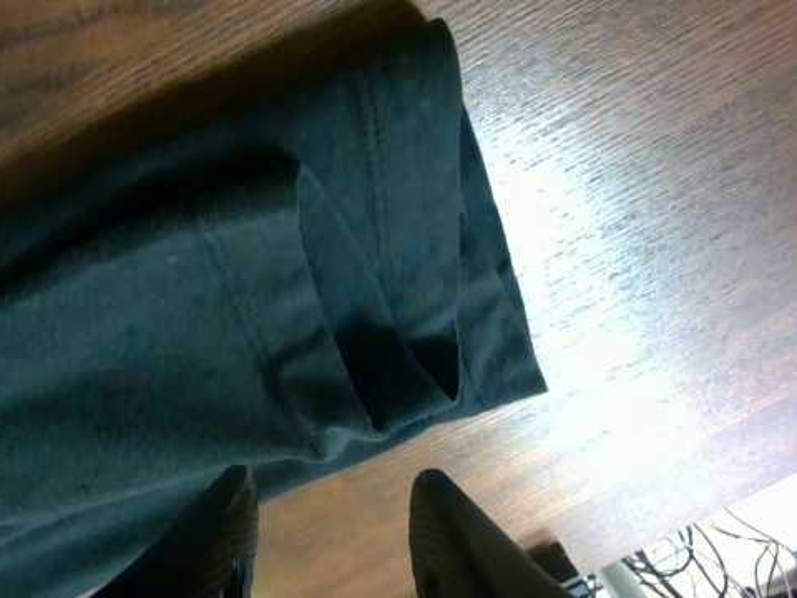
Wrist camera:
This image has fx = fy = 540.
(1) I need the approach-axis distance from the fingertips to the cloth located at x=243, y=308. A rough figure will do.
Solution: 7 cm.
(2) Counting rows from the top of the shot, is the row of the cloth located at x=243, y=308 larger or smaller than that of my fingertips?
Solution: Smaller.
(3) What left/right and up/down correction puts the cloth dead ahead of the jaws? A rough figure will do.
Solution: Left 3 cm and up 0 cm.
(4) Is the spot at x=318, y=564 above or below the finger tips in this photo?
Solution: Below.
